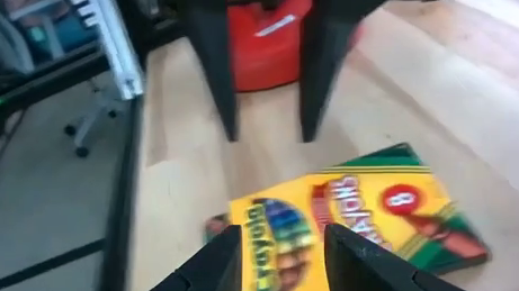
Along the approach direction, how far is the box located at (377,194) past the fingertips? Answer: 6.5 cm
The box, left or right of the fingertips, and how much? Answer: right by 4.7 cm
